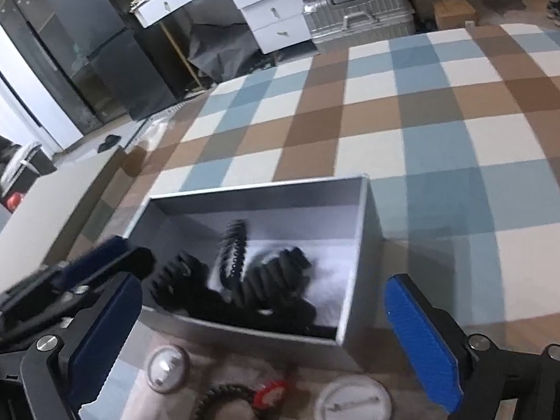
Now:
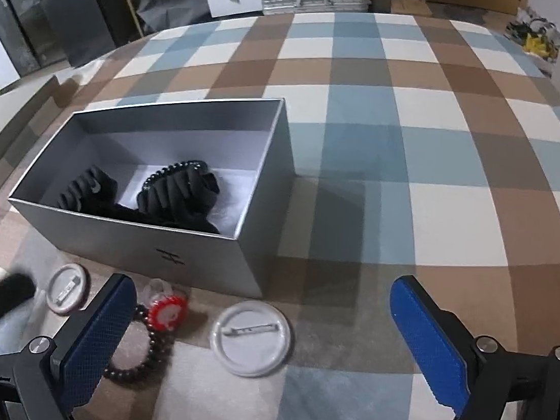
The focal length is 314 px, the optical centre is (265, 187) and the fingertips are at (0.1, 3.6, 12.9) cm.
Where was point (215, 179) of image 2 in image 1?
[309, 262]
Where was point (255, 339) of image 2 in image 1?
[357, 412]
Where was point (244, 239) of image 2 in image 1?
[348, 336]
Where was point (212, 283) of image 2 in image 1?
[313, 363]
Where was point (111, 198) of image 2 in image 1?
[203, 281]
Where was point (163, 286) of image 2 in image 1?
[264, 367]
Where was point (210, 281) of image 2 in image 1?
[311, 362]
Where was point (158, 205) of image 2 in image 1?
[255, 296]
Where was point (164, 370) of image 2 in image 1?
out of view
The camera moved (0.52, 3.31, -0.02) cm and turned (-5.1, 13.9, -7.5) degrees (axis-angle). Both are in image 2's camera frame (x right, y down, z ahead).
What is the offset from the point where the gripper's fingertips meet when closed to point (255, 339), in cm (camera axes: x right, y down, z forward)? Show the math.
Match in image 1: (357, 412)
Lens distortion: too large to triangulate
Depth by eye ≈ 14.8 cm
Right of the camera ≈ -0.5 cm
Down from the camera ≈ 7.8 cm
Offset = (right, down, depth) − fingertips = (-0.5, 7.8, 14.8) − (0.1, 3.6, 12.9) = (-0.6, 4.2, 1.9) cm
Would closing now pinch that exact spot? no
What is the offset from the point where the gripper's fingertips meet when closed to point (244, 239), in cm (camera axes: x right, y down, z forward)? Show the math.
Match in image 1: (348, 336)
Lens distortion: too large to triangulate
Depth by eye ≈ 12.6 cm
Right of the camera = (x − centre x) × depth ÷ focal length = (244 − 265) × 12.6 ÷ 314 = -0.8 cm
Down from the camera = (y − centre y) × depth ÷ focal length = (239 − 187) × 12.6 ÷ 314 = 2.1 cm
Offset = (right, down, depth) − fingertips = (-0.8, 2.1, 12.6) − (0.1, 3.6, 12.9) = (-0.9, -1.5, -0.3) cm
Would closing now pinch that exact spot? maybe
